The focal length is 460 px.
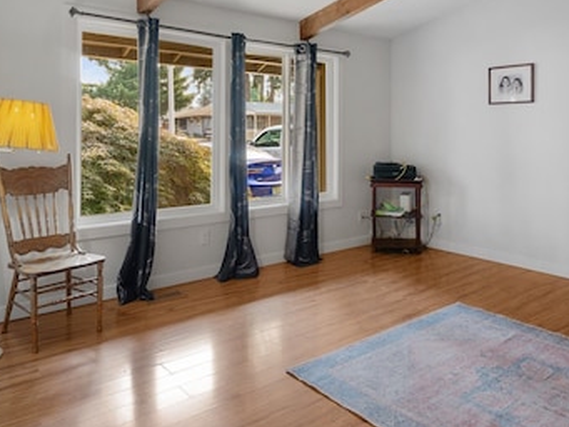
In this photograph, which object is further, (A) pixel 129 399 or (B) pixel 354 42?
(B) pixel 354 42

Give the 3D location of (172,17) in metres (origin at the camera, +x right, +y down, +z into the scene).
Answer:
(-0.90, -1.60, 3.69)

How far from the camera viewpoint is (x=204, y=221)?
4.10 m

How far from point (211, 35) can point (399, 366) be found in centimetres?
295

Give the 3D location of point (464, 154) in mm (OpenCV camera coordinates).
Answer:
(1890, -626, 4661)

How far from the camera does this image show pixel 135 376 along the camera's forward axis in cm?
257

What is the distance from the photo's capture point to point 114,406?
2.30 m

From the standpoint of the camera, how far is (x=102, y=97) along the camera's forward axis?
3.65 meters

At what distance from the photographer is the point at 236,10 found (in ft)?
13.2

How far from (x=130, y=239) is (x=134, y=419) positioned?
1.70 metres

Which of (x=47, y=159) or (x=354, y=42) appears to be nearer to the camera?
(x=47, y=159)

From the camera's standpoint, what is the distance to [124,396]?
239 centimetres

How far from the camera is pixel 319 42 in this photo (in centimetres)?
467

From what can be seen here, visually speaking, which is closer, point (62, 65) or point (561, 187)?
point (62, 65)

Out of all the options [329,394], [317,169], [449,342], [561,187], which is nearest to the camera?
[329,394]

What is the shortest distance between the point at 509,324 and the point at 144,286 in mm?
2612

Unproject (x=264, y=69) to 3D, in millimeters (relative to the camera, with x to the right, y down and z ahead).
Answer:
(-189, -1445, 4503)

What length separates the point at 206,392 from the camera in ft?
7.82

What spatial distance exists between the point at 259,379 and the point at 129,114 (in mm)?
2390

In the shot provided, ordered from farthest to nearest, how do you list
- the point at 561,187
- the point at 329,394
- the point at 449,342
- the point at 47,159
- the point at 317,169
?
the point at 317,169 → the point at 561,187 → the point at 47,159 → the point at 449,342 → the point at 329,394

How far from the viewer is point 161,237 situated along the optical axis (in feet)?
12.8

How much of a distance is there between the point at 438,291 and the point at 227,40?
9.12 feet

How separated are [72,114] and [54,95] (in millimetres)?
167
